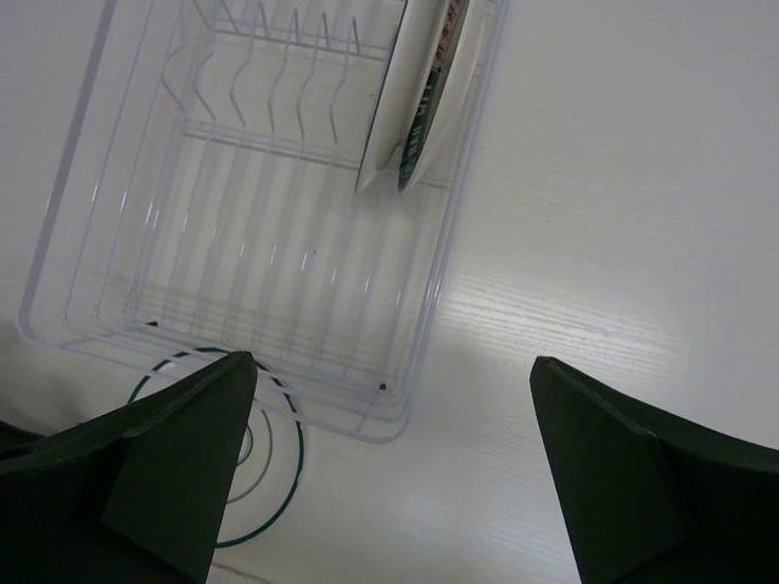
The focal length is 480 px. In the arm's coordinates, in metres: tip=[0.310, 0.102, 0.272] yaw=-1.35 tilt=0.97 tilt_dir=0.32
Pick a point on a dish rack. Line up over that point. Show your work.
Dish rack: pixel (207, 224)
Where the gripper would land: (435, 356)
Gap right in the picture: about -0.219 m
Gap up in the picture: about 0.127 m
Picture right, in the arm's axes = (cos(yaw), sin(yaw)) = (cos(-1.35), sin(-1.35)) = (0.219, -0.976)
Picture up, in the arm's axes = (-sin(yaw), cos(yaw)) = (0.976, 0.219)
Move = gap right * picture right + gap up * picture up = -0.219 * (0.219, -0.976) + 0.127 * (0.976, 0.219) = (0.076, 0.242) m
New position = tip + move = (0.310, 0.102) + (0.076, 0.242) = (0.386, 0.344) m
Length of the move = sqrt(0.076^2 + 0.242^2) = 0.254 m
Lined up to begin with (within 0.02 m)? 0.254 >= 0.02, so no
